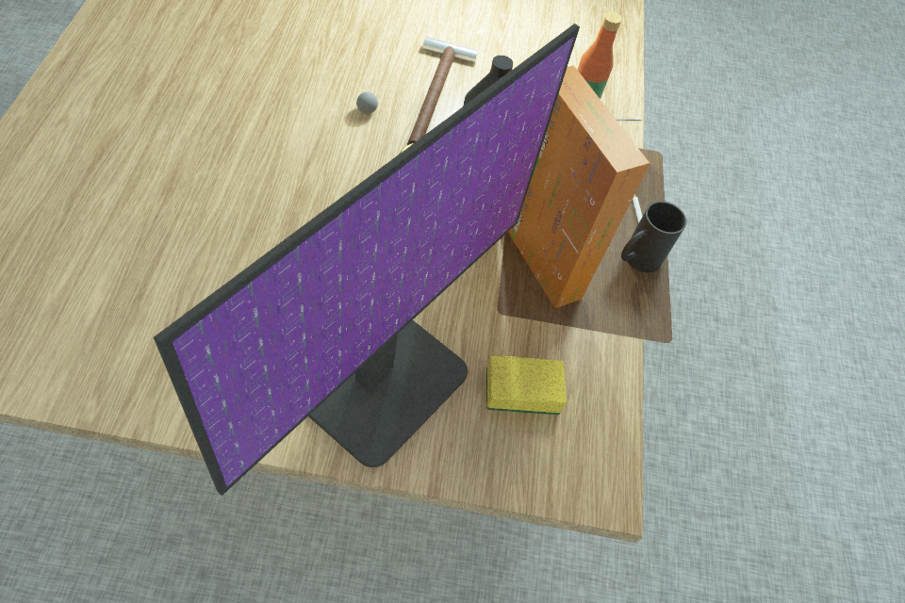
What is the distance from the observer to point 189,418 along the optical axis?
25.92 inches

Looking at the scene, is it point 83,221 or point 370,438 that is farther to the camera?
point 83,221

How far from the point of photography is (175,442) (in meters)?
0.996

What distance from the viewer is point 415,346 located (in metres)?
1.114

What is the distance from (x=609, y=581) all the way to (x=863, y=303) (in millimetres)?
1135

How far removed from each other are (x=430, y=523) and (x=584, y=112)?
97.0 cm

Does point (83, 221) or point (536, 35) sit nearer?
point (83, 221)

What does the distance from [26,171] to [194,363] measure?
824 mm

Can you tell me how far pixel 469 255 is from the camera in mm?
1017

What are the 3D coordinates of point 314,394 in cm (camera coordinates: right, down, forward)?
(-16.2, 10.9, 86.6)

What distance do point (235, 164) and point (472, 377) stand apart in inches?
22.16

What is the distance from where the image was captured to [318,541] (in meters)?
1.532

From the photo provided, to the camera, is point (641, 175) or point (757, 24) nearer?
point (641, 175)

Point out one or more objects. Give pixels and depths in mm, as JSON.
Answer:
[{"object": "ball", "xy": [367, 103], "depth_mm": 1353}, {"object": "mug", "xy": [654, 240], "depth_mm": 1194}]

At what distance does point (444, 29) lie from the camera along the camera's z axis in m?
1.550

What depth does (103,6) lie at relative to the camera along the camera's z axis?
1.453 metres

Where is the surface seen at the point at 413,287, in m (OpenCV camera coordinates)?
(-0.048, -0.017, 0.912)

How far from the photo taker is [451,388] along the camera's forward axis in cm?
108.3
